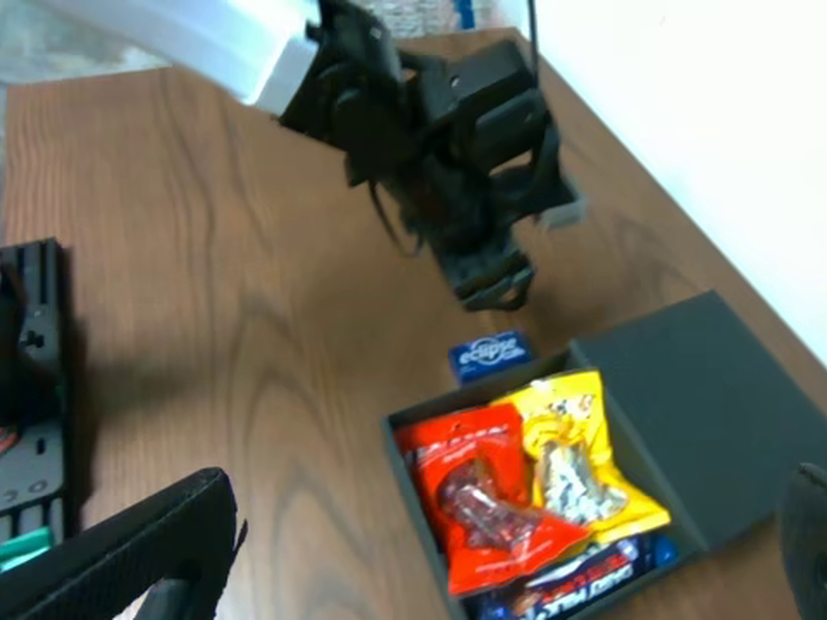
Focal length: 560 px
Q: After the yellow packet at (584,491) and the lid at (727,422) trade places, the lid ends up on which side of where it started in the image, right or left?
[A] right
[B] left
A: B
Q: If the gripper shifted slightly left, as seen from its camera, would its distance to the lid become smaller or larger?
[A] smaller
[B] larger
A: B
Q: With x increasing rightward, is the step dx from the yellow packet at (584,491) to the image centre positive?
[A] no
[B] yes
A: A
